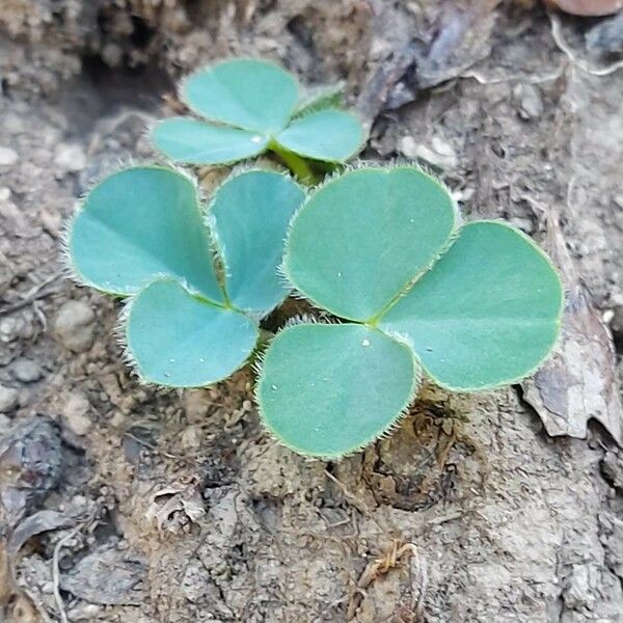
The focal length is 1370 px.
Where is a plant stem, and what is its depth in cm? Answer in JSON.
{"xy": [295, 164], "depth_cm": 12.5}
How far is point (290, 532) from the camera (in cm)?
11.0
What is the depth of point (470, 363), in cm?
10.5
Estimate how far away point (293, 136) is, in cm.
12.3
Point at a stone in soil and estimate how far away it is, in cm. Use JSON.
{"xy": [75, 326], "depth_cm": 12.0}
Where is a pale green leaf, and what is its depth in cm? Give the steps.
Location: (481, 310)
Edges: (423, 364), (543, 254)
Span in pixels = √((543 - 423)² + (364 - 254)²) = 163 px
Actual span ≈ 1.3 cm
Depth = focal length × actual span / span in pixels = 1370 × 1.3 / 163 = 10.9 cm
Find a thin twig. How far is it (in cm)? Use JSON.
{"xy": [514, 77], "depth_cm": 13.1}
